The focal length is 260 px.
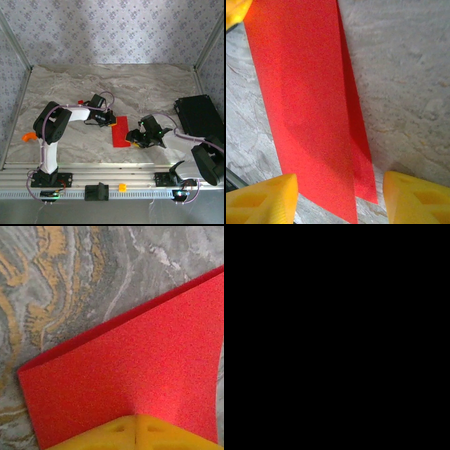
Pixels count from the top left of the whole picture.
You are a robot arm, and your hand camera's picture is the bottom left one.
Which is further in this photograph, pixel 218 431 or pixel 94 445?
pixel 218 431

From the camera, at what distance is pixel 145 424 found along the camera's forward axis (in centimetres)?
8.2

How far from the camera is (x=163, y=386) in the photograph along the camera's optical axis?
0.098 m

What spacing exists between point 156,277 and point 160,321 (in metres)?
0.015

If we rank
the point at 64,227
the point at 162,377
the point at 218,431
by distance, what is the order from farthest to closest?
the point at 218,431 → the point at 162,377 → the point at 64,227

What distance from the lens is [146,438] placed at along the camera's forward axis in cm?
7.3

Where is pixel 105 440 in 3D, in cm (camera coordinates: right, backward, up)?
(-0.2, -7.3, -2.8)

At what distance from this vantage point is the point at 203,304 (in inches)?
3.98

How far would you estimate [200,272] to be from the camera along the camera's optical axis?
9.5 cm

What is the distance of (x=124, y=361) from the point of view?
0.079 metres

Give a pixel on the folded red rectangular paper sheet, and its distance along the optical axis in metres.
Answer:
(140, 351), 0.083 metres

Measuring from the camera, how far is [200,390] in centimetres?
12.3

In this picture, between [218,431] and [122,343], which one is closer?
[122,343]

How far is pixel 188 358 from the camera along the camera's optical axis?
0.105m

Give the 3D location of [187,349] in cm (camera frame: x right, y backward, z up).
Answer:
(3.0, -10.3, -0.4)

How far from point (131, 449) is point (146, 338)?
0.107ft

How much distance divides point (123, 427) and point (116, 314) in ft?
0.114

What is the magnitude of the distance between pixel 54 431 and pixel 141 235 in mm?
56
